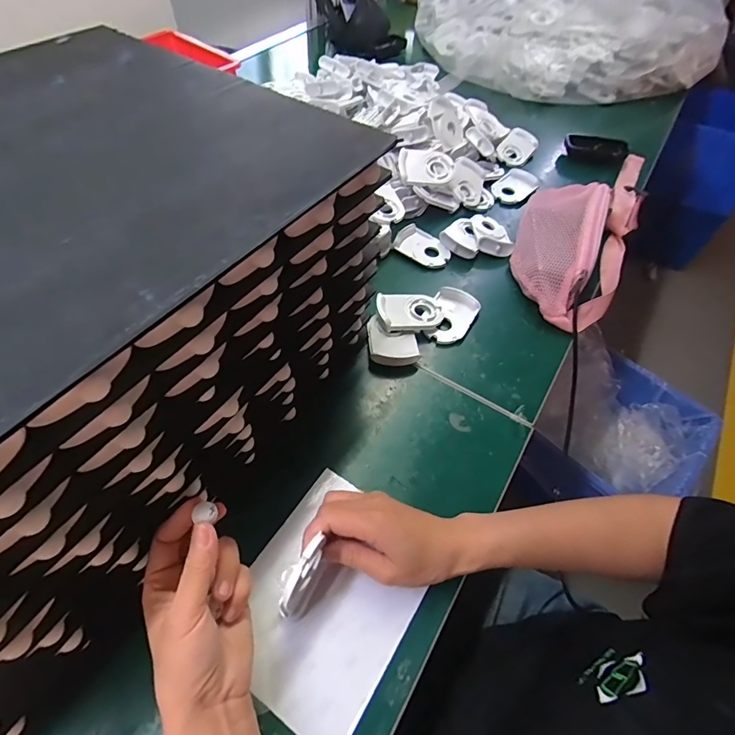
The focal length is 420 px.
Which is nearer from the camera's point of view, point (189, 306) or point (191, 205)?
point (189, 306)

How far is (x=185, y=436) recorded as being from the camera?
302 mm

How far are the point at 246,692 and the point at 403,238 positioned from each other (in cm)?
53.8

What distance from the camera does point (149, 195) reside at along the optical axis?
26.5 cm

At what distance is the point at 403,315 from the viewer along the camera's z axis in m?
0.521

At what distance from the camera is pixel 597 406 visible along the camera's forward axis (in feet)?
3.905

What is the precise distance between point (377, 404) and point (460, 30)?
0.957m

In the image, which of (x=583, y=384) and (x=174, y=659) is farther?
(x=583, y=384)

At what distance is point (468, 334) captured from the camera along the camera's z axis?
1.734ft

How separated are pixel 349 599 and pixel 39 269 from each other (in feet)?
1.062

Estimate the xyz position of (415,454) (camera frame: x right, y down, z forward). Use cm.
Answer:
(5.0, 9.1, 43.7)

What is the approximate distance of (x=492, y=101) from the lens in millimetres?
974

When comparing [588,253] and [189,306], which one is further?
[588,253]

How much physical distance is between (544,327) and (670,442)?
77.5cm

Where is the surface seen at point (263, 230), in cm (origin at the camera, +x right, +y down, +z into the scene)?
(-6.2, -8.1, 25.1)

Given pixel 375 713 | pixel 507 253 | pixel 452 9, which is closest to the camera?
pixel 375 713

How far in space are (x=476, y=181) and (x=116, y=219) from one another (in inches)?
22.81

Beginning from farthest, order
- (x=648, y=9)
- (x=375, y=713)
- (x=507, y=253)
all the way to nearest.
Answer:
1. (x=648, y=9)
2. (x=507, y=253)
3. (x=375, y=713)

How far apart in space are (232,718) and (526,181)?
793 millimetres

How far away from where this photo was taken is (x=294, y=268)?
31.5cm

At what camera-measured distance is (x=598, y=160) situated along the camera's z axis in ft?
2.552

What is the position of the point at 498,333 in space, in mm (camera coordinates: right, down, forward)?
(167, -43, 539)

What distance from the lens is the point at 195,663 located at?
255mm
